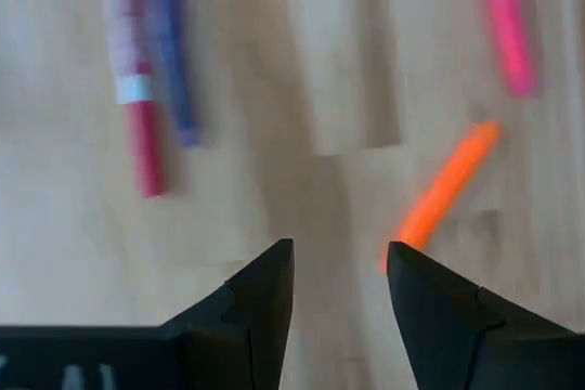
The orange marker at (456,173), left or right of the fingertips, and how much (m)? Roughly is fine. Something like 0.06 m to the right.
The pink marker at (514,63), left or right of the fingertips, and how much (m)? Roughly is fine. Something like 0.08 m to the right.
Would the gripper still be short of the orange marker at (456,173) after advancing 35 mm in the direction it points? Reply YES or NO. YES.
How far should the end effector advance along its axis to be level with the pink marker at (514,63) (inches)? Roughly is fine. That'd be 3 in.
